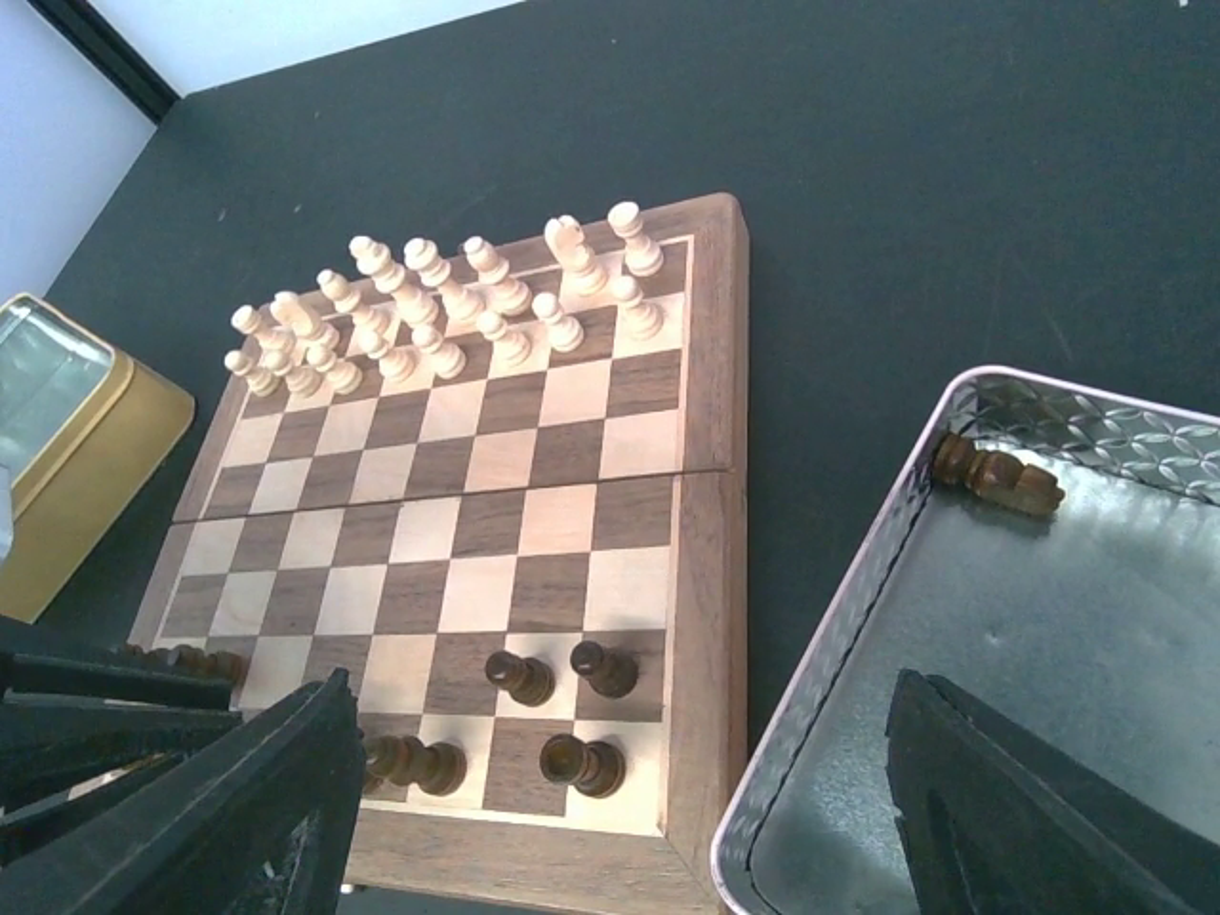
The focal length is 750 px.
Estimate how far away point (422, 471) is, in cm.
32.6
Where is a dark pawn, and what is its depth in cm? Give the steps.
Location: (591, 767)
Edge pixels: (574, 786), (590, 742)
Size in pixels = sqrt((590 - 574)^2 + (786 - 742)^2) = 47 px
Real size ≈ 1.3 cm
Depth = focal length * real size / size in pixels = 750 * 1.3 / 47 = 20.7 cm
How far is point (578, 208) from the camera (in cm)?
41.0
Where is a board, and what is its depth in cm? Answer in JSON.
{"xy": [387, 532], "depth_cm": 31.7}
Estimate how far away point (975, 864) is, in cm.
7.8
